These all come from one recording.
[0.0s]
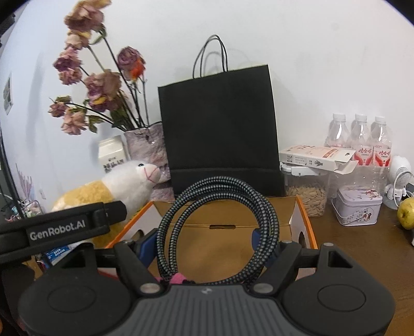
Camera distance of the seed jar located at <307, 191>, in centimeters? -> 36.6
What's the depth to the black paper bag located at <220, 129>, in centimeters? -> 36.9
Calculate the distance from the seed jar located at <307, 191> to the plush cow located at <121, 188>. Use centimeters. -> 35.3
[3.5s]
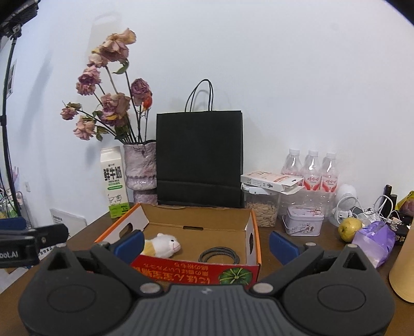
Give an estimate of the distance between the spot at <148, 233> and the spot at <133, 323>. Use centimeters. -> 49.9
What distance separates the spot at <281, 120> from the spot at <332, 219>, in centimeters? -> 35.7
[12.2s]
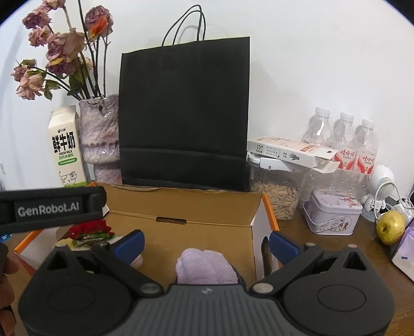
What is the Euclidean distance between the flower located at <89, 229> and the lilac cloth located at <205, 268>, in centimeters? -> 14.7
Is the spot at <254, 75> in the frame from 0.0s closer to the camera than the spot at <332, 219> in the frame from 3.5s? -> yes
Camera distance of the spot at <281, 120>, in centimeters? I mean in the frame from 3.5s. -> 52.7
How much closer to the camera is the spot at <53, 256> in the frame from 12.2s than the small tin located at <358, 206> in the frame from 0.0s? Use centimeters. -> 23.7
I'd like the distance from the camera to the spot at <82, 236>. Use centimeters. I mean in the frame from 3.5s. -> 47.1
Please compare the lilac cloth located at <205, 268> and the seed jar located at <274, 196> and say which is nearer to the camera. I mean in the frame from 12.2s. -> lilac cloth
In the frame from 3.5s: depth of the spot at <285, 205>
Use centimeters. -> 53.7
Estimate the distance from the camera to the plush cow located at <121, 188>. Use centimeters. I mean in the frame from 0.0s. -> 16.6
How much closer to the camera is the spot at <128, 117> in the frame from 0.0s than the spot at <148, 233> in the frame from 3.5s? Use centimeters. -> 9.4
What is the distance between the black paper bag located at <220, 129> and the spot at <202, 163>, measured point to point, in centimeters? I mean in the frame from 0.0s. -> 8.5
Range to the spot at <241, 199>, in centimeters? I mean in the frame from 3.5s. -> 52.2
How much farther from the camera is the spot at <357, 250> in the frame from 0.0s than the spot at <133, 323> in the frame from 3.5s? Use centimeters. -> 22.1
